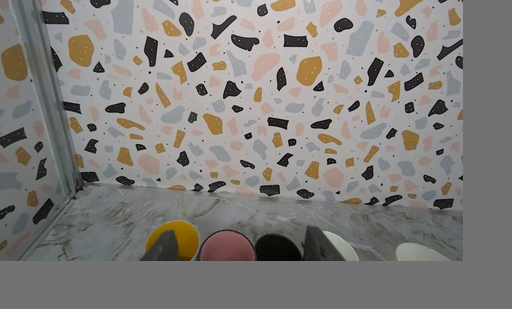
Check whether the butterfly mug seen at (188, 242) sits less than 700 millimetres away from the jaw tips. yes
